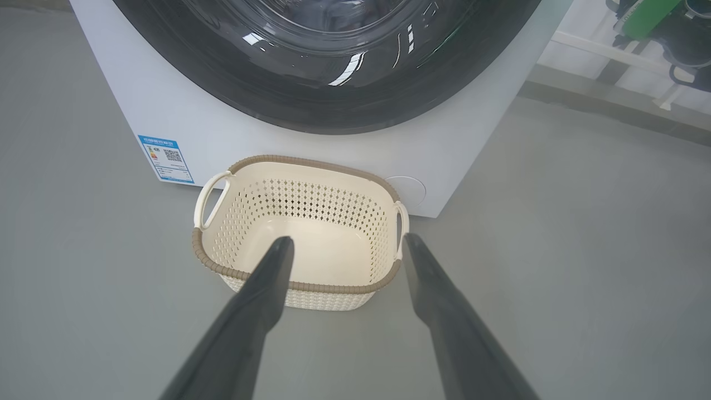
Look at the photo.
Comparing the blue label sticker at (165,158) and the washing machine door at (333,105), the smaller distance from the camera belongs to the washing machine door.
Measured from the camera, the closer of the spot at (90,338) and the spot at (623,77) is the spot at (90,338).
The range from the camera to the spot at (513,326) is 0.467 metres.
